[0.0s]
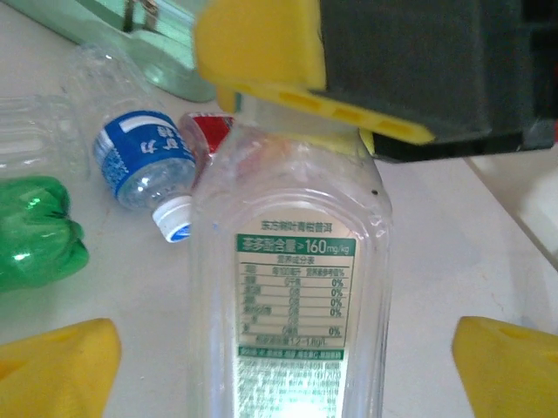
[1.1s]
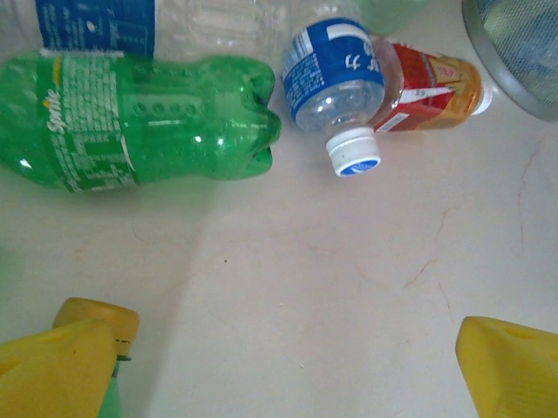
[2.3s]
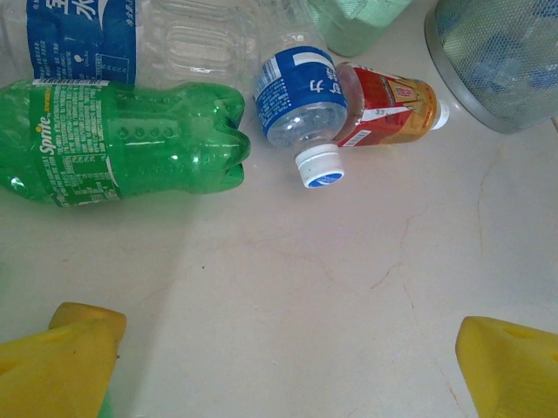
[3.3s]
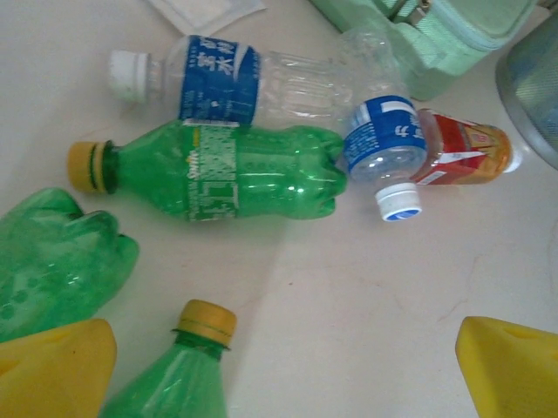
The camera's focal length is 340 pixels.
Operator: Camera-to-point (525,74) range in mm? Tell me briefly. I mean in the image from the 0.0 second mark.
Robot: Roughly 75 mm from the viewpoint.
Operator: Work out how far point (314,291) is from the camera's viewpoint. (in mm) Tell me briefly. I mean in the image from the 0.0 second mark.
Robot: Depth: 80 mm.
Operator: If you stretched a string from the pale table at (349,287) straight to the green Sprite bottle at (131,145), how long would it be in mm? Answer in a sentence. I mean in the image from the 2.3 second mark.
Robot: That's roughly 181 mm.
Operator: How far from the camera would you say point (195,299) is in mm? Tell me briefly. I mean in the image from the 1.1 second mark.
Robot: 182 mm, roughly.
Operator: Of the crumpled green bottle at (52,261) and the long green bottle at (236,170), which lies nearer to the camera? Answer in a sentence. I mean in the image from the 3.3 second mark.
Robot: That's the crumpled green bottle.
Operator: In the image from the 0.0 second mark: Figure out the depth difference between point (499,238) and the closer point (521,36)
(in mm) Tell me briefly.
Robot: by 429 mm
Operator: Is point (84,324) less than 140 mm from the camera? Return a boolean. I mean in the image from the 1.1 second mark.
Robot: true
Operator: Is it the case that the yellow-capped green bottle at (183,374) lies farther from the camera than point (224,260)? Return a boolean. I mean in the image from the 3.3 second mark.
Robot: false
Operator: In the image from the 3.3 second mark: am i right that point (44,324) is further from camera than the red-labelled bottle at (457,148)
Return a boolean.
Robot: false
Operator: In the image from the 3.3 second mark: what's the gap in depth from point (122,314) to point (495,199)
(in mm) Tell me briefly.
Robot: 169 mm more distance.
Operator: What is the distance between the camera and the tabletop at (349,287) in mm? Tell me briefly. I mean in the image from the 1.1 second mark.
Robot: 225 mm from the camera.
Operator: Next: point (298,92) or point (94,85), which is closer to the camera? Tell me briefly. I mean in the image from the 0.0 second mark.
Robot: Should be point (298,92).
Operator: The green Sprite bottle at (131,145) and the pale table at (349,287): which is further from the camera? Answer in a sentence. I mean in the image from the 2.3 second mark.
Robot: My answer is the pale table.
